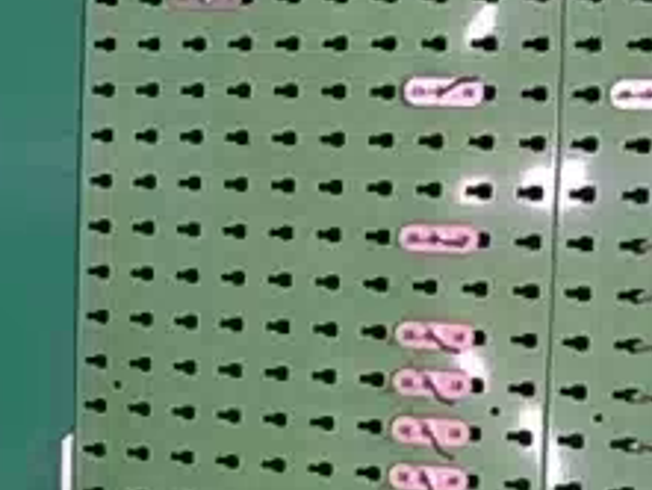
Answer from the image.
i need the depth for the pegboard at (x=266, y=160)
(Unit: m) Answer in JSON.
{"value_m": 0.694}
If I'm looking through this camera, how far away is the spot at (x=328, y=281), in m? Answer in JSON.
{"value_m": 0.739}
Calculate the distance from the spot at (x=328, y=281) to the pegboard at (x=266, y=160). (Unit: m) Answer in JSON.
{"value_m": 0.156}
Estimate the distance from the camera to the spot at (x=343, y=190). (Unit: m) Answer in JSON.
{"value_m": 0.697}
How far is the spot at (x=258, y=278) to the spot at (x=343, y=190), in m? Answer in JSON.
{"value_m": 0.134}
